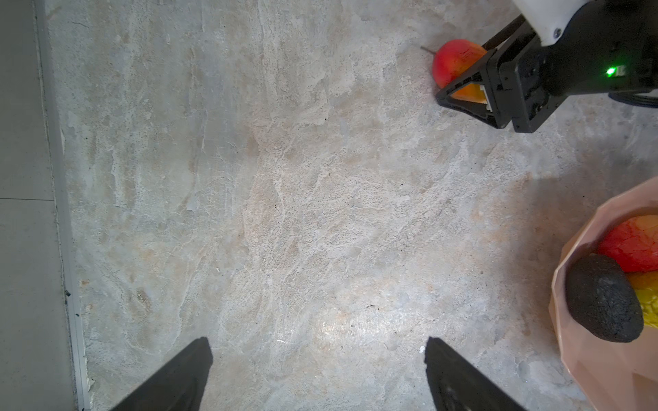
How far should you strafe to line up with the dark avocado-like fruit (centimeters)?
right by 27.6 centimetres
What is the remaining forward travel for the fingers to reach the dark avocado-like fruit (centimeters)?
10.3 centimetres
